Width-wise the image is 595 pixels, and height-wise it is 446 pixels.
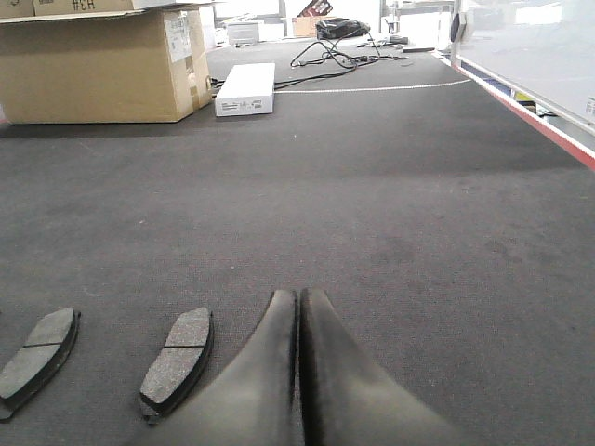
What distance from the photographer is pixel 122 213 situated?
24.92 inches

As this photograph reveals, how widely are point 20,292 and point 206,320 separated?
223 mm

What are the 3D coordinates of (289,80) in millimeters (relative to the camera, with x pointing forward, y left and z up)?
(1547, 24, 420)

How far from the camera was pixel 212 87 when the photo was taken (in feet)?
4.683

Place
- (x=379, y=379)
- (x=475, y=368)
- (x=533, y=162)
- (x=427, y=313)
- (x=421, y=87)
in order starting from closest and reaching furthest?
(x=379, y=379) → (x=475, y=368) → (x=427, y=313) → (x=533, y=162) → (x=421, y=87)

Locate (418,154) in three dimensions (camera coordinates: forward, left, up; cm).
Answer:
(76.3, -20.0, 8.5)

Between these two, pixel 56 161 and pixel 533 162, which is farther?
pixel 56 161

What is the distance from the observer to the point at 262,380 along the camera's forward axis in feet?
0.261

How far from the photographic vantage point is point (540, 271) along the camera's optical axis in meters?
0.438

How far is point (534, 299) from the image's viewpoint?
1.320 ft

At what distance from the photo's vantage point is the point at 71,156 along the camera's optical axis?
2.968ft

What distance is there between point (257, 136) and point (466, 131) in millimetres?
398

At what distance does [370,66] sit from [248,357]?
168.8cm

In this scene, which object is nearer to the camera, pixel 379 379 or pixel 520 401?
pixel 379 379

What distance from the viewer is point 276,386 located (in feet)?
0.257

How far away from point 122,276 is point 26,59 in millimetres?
905

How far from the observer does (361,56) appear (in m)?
1.863

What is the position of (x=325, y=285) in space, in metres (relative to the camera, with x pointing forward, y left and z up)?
(0.442, -0.028, -0.076)

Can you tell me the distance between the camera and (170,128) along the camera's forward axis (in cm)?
104.9

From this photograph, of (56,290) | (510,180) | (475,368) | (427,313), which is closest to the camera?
(475,368)

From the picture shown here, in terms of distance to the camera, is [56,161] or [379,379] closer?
[379,379]

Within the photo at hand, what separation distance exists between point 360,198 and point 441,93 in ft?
2.134

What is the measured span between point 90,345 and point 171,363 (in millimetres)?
93
